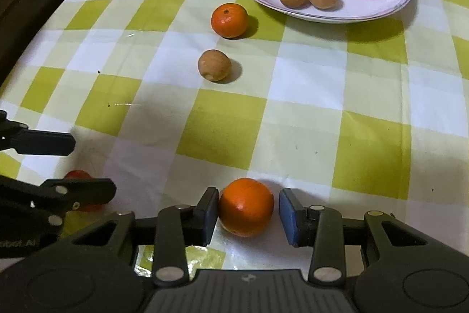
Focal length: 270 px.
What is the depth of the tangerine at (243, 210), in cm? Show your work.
Actual span ~ 3.1 cm
Opposite edges: (236, 235), (254, 180)
Span in pixels = sqrt((254 - 236)**2 + (235 - 180)**2) = 58 px
Depth = focal length * actual span / span in pixels = 270 * 3.1 / 58 = 14.4 cm
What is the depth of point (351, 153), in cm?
17.7
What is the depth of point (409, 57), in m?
0.200
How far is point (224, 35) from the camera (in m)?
0.225
